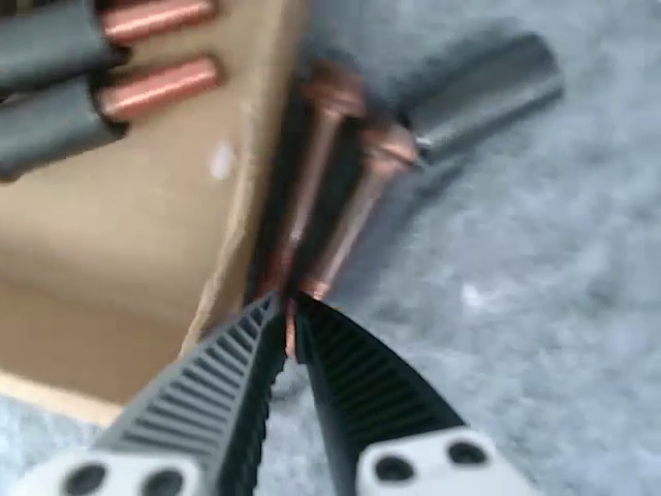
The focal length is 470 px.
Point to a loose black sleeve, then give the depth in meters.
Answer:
(485,87), 0.112 meters

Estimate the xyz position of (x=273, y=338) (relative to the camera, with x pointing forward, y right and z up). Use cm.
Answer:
(11.5, -1.4, -2.2)

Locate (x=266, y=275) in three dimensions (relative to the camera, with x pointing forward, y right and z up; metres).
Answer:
(0.136, -0.018, -0.008)

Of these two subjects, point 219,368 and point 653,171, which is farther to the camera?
point 653,171

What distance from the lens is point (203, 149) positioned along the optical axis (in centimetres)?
13.5

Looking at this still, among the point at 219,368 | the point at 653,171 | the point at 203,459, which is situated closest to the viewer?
the point at 203,459

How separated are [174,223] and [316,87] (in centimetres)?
5.9

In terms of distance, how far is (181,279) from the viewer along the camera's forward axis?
0.144 m

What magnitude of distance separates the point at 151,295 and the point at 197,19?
8.1 centimetres

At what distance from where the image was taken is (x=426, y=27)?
0.123 m

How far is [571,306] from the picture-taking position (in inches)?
5.17

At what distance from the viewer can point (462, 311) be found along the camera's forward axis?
0.443ft

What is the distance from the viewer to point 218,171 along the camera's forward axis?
0.445 feet

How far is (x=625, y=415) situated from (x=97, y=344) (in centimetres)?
15.5

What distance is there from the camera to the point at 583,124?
0.123 meters

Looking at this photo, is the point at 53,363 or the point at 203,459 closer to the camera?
the point at 203,459

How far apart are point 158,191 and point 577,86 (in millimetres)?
119

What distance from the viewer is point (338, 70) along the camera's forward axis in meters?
0.121
